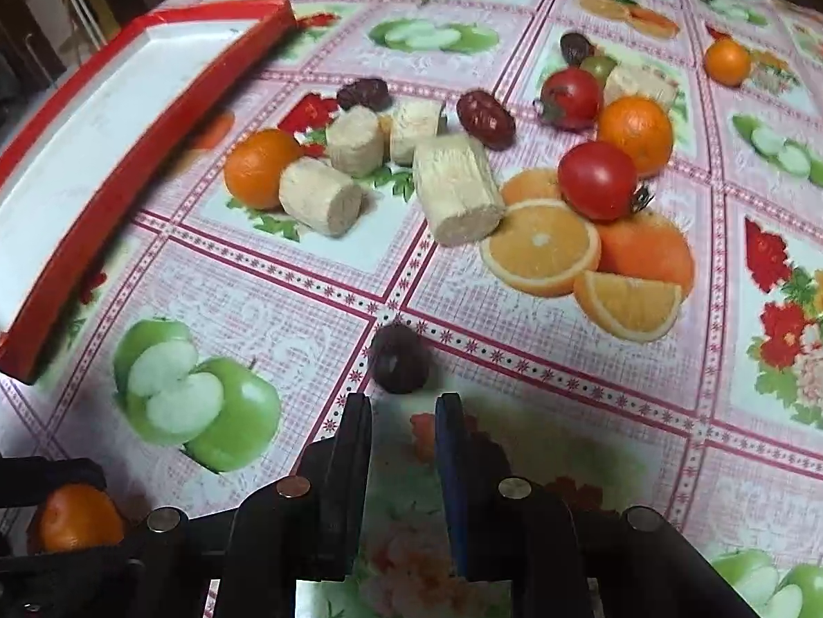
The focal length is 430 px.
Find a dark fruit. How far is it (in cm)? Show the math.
Position in the image: (399, 355)
Opposite edges: (400, 323), (400, 393)
Size in the image = 393 − 323 = 70 px
Actual size ≈ 2.2 cm
Depth = focal length × actual size ÷ size in the image = 430 × 2.2 ÷ 70 = 13.5 cm
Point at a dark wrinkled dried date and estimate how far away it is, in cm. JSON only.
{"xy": [483, 117], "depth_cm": 17.0}
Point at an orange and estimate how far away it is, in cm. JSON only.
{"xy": [256, 164], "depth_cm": 15.9}
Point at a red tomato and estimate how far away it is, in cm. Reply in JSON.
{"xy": [567, 101], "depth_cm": 16.4}
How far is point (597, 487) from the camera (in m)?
0.11
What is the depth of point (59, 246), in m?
0.15
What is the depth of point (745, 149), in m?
0.17
